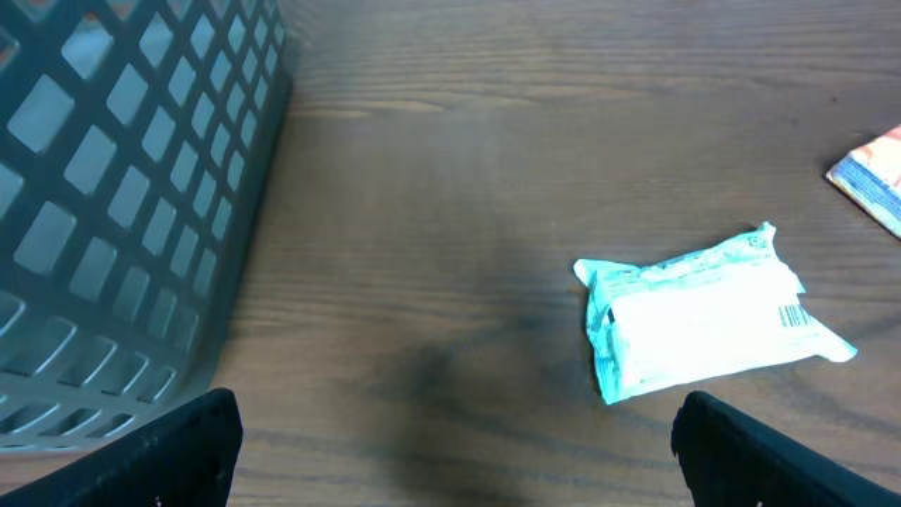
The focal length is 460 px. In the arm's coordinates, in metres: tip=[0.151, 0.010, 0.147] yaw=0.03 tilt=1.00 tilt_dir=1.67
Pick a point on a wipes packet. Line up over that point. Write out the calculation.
Wipes packet: at (696, 317)
Spot straight below the gripper: (482, 483)
Error right in the picture: about 0.115 m
Error up in the picture: about 0.076 m
Picture right, in the arm's axes = (cos(yaw), sin(yaw)) = (cos(0.03), sin(0.03)) = (1.000, 0.030)
Picture up, in the arm's axes = (-sin(yaw), cos(yaw)) = (-0.030, 1.000)
Move = error right * picture right + error up * picture up = 0.115 * (1.000, 0.030) + 0.076 * (-0.030, 1.000) = (0.113, 0.079) m
Goal = tip + move = (0.151, 0.010) + (0.113, 0.079) = (0.264, 0.089) m
Distance to move = sqrt(0.113^2 + 0.079^2) = 0.138 m
Lined up already (within 0.02 m)? 0.138 >= 0.02, so no
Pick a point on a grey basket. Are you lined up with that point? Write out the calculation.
Grey basket: at (145, 83)
Spot straight below the gripper: (482, 483)
Error right in the picture: about -0.139 m
Error up in the picture: about 0.145 m
Picture right, in the arm's axes = (cos(yaw), sin(yaw)) = (cos(0.03), sin(0.03)) = (1.000, 0.030)
Picture up, in the arm's axes = (-sin(yaw), cos(yaw)) = (-0.030, 1.000)
Move = error right * picture right + error up * picture up = -0.139 * (1.000, 0.030) + 0.145 * (-0.030, 1.000) = (-0.143, 0.141) m
Goal = tip + move = (0.151, 0.010) + (-0.143, 0.141) = (0.008, 0.151) m
Distance to move = sqrt((-0.143)^2 + 0.141^2) = 0.201 m
Lined up (within 0.02 m)? 0.201 >= 0.02, so no
